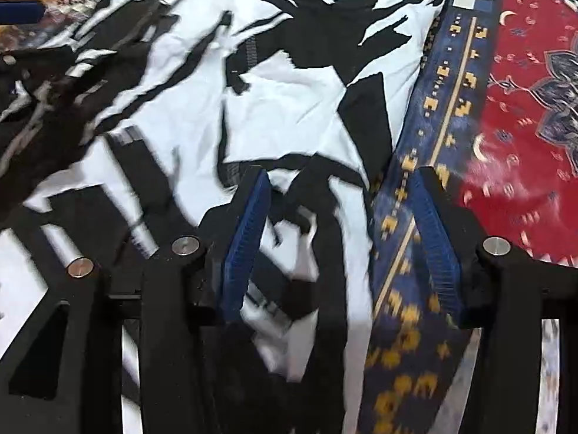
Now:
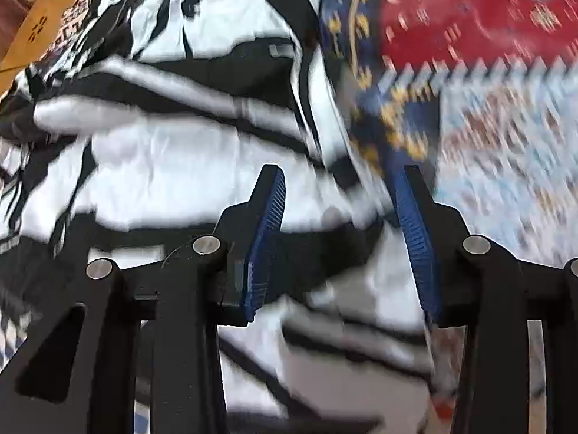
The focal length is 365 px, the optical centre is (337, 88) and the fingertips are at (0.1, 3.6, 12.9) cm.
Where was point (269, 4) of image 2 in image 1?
[341, 119]
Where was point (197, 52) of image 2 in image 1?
[235, 142]
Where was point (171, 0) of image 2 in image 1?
[210, 45]
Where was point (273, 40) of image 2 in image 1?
[336, 169]
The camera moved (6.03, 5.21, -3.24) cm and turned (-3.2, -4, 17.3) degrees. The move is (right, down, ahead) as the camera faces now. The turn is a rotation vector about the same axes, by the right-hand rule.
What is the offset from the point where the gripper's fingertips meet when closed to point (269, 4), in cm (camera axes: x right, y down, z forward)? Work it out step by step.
Same point in image 1: (341, 119)
Lens distortion: small
Corrected for the turn = (341, 119) rotated by (3.2, 4, -17.3) degrees = (372, 93)
Disparity in x = 372 - 269 = 103 px
Pixels from centre = 372 - 337 = 35 px
Depth = (focal length · move right - pixels from centre · move ahead) / disparity = (365 · 6.03 - 35 · (-3.24)) / 103 = (2200.95 - (-113.4)) / 103 = 2314.35 / 103 = 22.5 cm
Right of the camera ≈ -4.3 cm
Down from the camera ≈ -5.3 cm
From the fingertips = (right, down, depth) - fingertips = (-4.3, -5.3, 22.5) - (0.1, 3.6, 12.9) = (-4.4, -8.9, 9.6) cm
Would the fingertips close on that exact spot? no
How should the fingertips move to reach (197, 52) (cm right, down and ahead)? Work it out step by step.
Same point in image 1: (235, 142)
Lens distortion: small
Corrected for the turn = (235, 142) rotated by (3.2, 4, -17.3) degrees = (279, 144)
Disparity in y = 144 - 52 = 92 px
Pixels from centre = 144 - 88 = 56 px
Depth = (focal length · move down - pixels from centre · move ahead) / disparity = (365 · 5.21 - 56 · (-3.24)) / 92 = (1901.65 - (-181.44)) / 92 = 2083.09 / 92 = 22.6 cm
Right of the camera ≈ -9.2 cm
Down from the camera ≈ -2.4 cm
From the fingertips = (right, down, depth) - fingertips = (-9.2, -2.4, 22.6) - (0.1, 3.6, 12.9) = (-9.3, -6.0, 9.7) cm
Would the fingertips close on that exact spot? no
